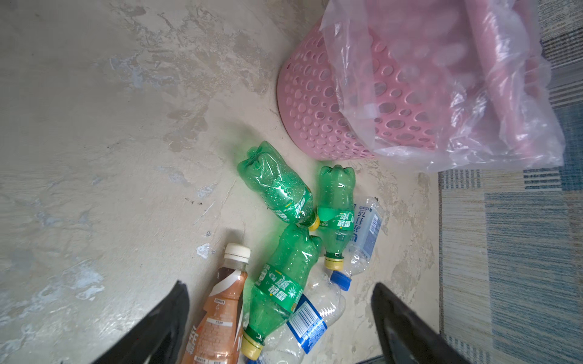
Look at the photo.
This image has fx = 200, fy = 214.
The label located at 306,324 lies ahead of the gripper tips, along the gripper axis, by 98 millimetres.
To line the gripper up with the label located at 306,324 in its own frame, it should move 36 millimetres to the right and 198 millimetres down.
